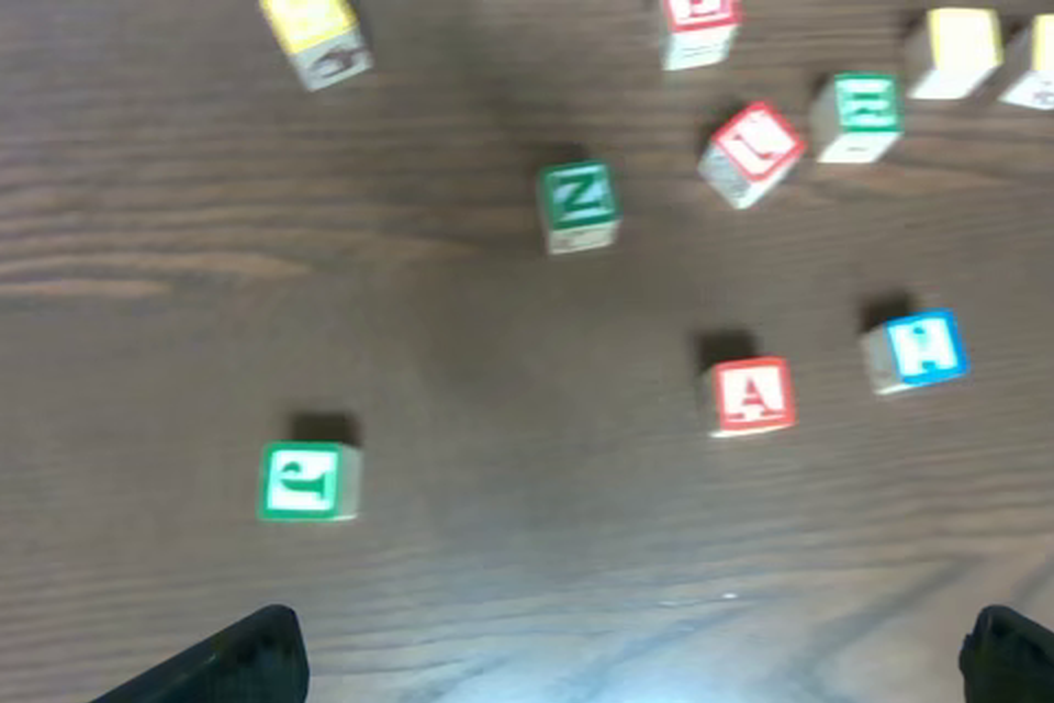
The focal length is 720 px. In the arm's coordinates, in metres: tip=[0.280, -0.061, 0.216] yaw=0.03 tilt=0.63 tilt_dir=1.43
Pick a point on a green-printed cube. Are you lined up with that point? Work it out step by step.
Green-printed cube: pixel (576, 187)
Where the gripper would land, going straight down: (563, 556)
Error right in the image ≈ 0.001 m
Error up in the image ≈ 0.156 m
Image right, in the arm's axes = (cos(yaw), sin(yaw)) = (cos(0.03), sin(0.03)) = (1.000, 0.030)
Image up, in the arm's axes = (-sin(yaw), cos(yaw)) = (-0.030, 1.000)
Move = error right · image right + error up · image up = 0.001 · (1.000, 0.030) + 0.156 · (-0.030, 1.000) = (-0.004, 0.156) m
Goal = tip + move = (0.280, -0.061) + (-0.004, 0.156) = (0.276, 0.095) m
Length of the move = √((-0.004)² + 0.156²) = 0.156 m
Lined up (within 0.02 m)? 0.156 ≥ 0.02, so no
